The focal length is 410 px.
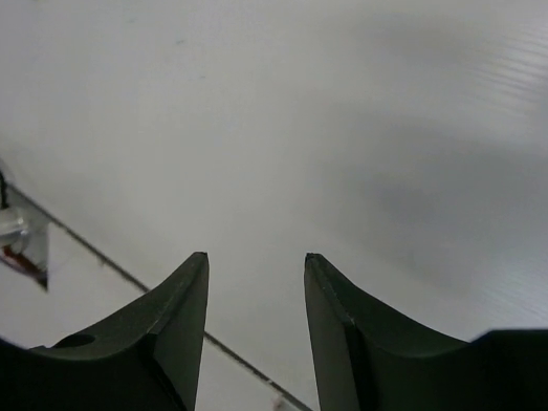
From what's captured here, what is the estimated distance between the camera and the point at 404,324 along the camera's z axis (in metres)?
0.084

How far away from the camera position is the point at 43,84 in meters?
0.525

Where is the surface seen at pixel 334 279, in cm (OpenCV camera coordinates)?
(1.7, 2.0, 11.5)

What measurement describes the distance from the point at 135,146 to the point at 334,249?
25.1cm

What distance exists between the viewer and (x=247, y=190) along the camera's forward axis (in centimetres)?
37.8

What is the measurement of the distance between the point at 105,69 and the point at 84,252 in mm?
246

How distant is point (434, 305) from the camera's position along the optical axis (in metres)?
0.306

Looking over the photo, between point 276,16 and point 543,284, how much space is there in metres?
0.269

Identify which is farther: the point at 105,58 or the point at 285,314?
the point at 105,58

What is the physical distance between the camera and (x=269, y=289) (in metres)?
0.389

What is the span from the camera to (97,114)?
1.561ft

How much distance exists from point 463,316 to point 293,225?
0.482ft

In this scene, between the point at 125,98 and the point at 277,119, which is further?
the point at 125,98

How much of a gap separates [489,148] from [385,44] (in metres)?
0.098

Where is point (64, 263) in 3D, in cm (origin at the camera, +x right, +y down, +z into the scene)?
(-30.2, 8.4, 58.4)

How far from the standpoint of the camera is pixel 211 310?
17.33 inches

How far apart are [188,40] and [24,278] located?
52.1 cm

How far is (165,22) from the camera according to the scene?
38.8 centimetres

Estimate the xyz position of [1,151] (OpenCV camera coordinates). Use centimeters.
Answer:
(-42.8, -8.5, 63.1)

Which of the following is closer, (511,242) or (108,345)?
(108,345)

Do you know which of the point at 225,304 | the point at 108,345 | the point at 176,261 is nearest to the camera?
the point at 108,345

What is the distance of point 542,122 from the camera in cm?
24.5

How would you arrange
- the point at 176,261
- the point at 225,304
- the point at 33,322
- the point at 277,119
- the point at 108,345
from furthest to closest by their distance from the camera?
the point at 33,322
the point at 176,261
the point at 225,304
the point at 277,119
the point at 108,345
